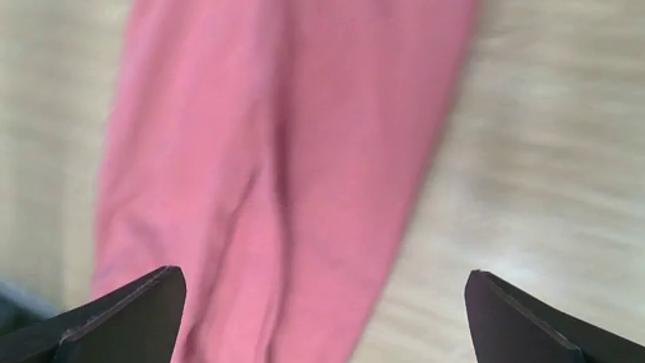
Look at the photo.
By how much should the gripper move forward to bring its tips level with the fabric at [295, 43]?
187 mm.
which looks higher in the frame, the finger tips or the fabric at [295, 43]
The fabric at [295, 43].
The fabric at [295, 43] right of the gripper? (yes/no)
No.
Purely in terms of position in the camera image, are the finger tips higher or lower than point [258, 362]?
Higher.
